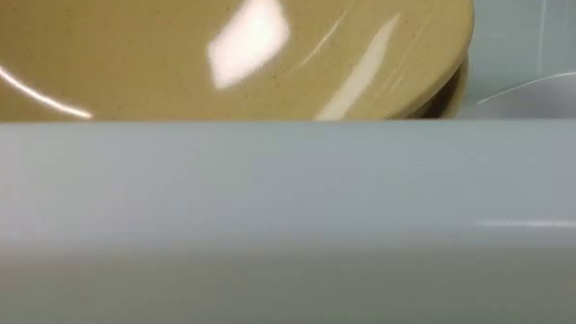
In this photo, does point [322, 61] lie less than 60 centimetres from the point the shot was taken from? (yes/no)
yes

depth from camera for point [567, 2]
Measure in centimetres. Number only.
52.8

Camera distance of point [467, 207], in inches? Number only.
5.0

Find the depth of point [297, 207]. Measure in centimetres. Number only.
12.8

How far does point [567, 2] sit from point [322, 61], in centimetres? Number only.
25.6

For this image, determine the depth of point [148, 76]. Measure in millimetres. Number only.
357

